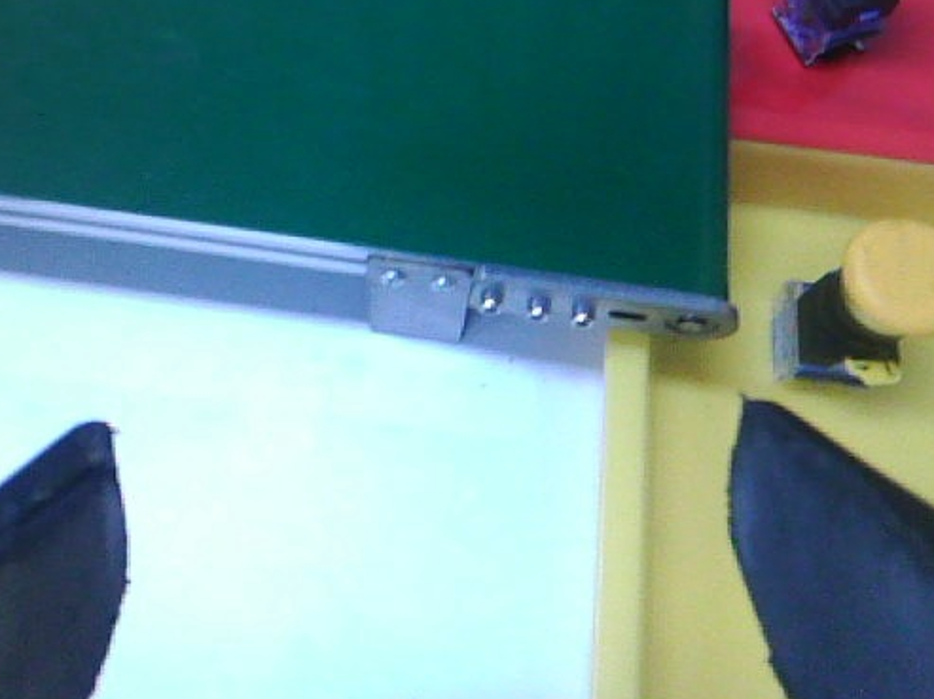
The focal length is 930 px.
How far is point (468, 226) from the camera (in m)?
0.288
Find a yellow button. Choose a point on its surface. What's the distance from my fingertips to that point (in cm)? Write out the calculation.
Where the fingertips would meet: at (442, 484), depth: about 11.7 cm
Yellow button: at (906, 279), depth: about 28.1 cm
Ahead = object depth - fingertip depth = 28.1 - 11.7 = 16.4 cm
Right of the fingertips: about 14.3 cm
Down from the fingertips: about -1.7 cm
Distance = sqrt(ahead^2 + right^2 + down^2) = sqrt(16.4^2 + 14.3^2 + (-1.7)^2) = 21.8 cm
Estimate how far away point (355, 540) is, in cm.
31.5
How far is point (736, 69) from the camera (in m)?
0.397
